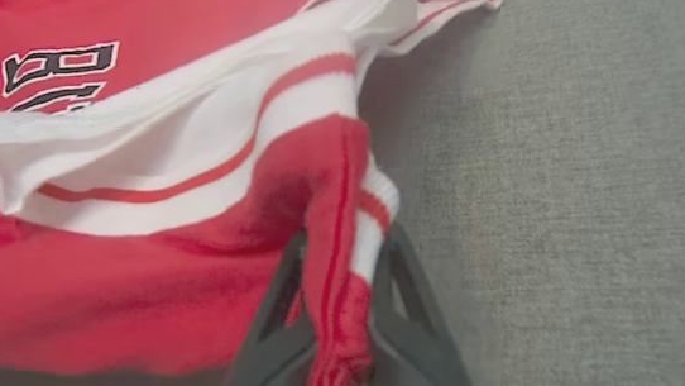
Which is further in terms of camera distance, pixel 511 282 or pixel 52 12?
pixel 52 12

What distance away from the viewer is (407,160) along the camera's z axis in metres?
0.183

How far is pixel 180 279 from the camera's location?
0.463 ft

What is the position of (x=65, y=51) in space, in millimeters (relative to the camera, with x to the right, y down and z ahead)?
(-116, -59, 258)

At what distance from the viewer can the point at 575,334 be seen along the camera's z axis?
0.449 feet

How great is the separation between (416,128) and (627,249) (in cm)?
7.1

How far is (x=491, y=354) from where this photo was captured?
14.0 cm

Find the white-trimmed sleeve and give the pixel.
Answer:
(238, 123)

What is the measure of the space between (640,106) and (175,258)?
0.126m

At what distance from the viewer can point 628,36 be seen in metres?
0.184

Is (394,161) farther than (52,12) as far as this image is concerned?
No

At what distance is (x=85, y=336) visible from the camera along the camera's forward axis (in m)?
0.151

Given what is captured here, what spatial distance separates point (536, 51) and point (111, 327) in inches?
5.70

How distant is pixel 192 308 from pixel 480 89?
107 mm

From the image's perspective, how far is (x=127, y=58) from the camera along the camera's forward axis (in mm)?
236

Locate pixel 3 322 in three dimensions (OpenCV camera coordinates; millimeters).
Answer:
(-86, 33, 157)

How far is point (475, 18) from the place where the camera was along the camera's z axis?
213 mm

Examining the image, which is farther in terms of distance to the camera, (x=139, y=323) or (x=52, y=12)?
(x=52, y=12)
